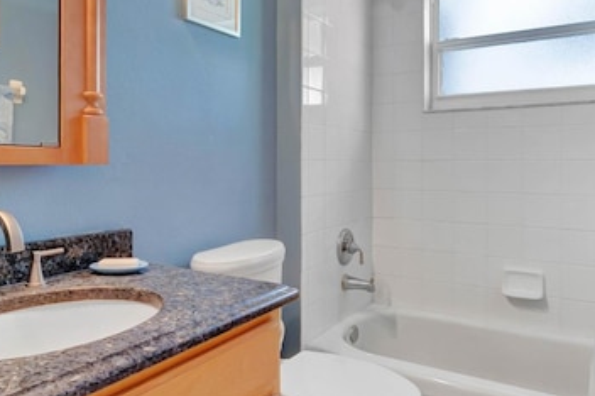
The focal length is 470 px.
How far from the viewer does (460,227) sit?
241cm

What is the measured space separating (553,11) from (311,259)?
1.61 m

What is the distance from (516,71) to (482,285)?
1.04 m

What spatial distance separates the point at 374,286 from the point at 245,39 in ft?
4.59

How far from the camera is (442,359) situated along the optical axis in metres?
2.42

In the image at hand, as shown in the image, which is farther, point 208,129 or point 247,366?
point 208,129

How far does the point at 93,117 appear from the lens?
112 cm

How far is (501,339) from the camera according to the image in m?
2.30

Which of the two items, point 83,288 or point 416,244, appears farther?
point 416,244

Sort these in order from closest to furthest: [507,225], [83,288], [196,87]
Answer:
[83,288] < [196,87] < [507,225]

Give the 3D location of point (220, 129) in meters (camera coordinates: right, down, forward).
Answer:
(-0.27, -0.24, 1.61)

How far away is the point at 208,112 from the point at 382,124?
1.26 m

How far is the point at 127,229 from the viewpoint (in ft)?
4.22

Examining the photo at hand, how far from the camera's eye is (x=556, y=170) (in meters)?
2.18

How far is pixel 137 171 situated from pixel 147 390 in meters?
0.76

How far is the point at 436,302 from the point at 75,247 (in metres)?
1.89

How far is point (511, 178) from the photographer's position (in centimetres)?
228

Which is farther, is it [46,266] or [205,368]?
[46,266]

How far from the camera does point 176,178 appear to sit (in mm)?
1449

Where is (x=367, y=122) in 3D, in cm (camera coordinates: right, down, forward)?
(37, -41, 254)

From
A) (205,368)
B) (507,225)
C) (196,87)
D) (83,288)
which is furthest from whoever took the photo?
(507,225)

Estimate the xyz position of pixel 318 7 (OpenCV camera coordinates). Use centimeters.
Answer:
(9, -82, 199)

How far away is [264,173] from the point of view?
1.86 m
